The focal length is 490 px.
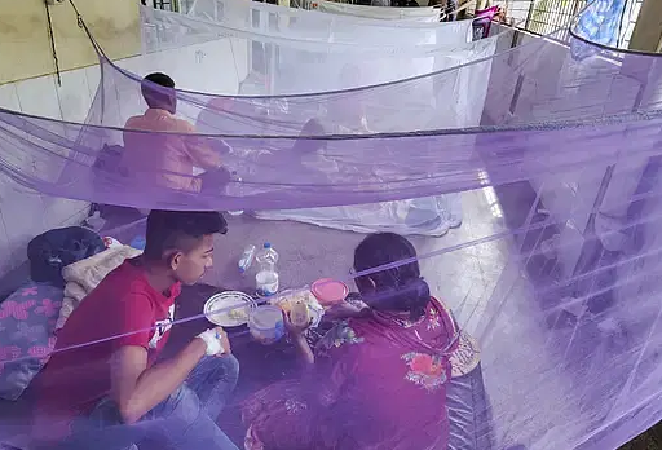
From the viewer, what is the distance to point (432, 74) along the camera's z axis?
2.39 m

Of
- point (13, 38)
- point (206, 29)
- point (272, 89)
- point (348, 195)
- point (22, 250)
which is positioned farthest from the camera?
point (272, 89)

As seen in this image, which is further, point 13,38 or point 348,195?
point 13,38

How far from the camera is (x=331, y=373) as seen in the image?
1.14 metres

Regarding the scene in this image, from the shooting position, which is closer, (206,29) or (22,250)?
(22,250)

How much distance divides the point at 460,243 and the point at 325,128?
1278 mm

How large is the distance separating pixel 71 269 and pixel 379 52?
1.97 meters

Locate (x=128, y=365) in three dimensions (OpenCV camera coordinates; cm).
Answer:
(-40, 28, 94)

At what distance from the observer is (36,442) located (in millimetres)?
1209

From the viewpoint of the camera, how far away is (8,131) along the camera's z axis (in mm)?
1097

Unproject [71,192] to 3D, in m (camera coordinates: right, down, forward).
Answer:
(-0.58, -0.07, 1.08)

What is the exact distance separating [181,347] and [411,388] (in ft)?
1.70

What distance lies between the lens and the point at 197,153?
98 centimetres

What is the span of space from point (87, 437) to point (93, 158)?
2.13 feet

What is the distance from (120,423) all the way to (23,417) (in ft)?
1.21

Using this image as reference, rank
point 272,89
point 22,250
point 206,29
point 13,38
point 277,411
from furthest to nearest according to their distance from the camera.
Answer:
point 272,89 > point 206,29 > point 13,38 > point 22,250 > point 277,411

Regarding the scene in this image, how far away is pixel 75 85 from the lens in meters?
2.25

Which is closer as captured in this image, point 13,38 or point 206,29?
point 13,38

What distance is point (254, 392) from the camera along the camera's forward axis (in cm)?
120

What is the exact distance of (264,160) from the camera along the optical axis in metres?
0.98

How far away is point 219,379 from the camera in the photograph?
3.96 feet

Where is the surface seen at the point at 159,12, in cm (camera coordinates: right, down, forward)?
(-87, -107, 250)

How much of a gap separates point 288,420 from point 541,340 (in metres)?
0.63
